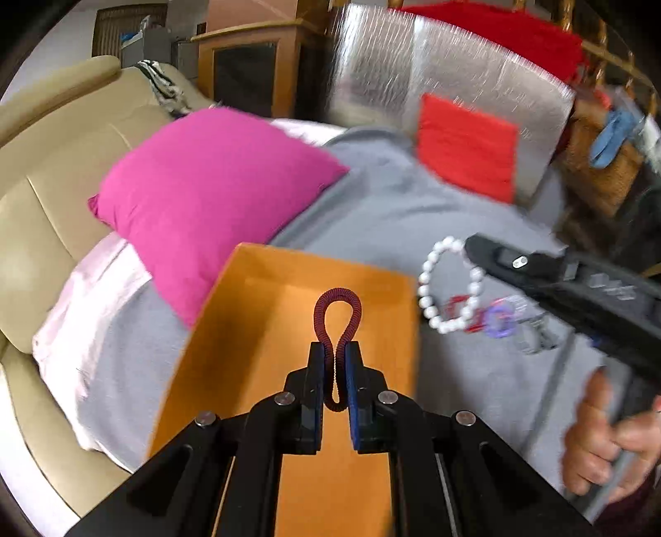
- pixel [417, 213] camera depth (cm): 50.0
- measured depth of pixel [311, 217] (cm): 41.0
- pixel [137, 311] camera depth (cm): 26.1
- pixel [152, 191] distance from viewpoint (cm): 27.5
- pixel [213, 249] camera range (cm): 27.2
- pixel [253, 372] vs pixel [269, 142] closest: pixel [253, 372]
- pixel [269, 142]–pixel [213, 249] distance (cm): 22.1
